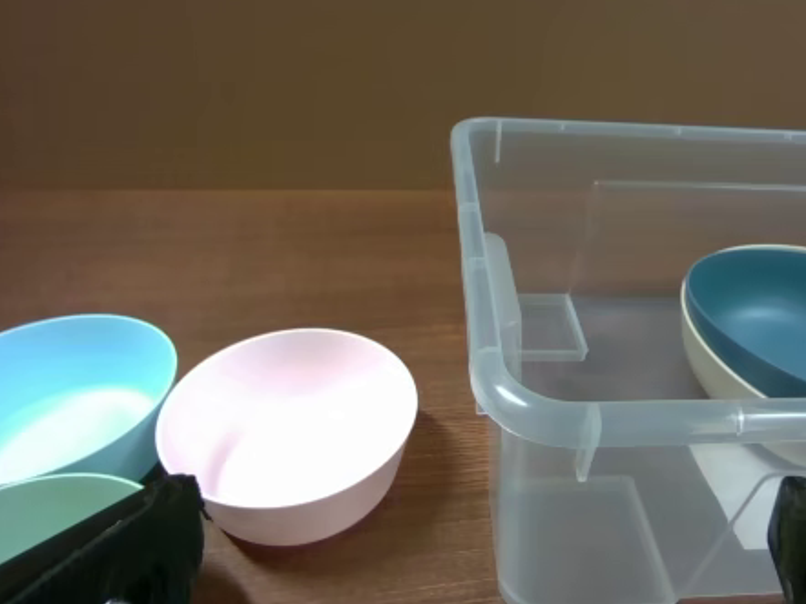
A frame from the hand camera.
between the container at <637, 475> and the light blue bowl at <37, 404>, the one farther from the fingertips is the light blue bowl.
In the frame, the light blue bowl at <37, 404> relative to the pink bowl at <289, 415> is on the left.
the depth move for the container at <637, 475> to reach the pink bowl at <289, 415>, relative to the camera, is farther
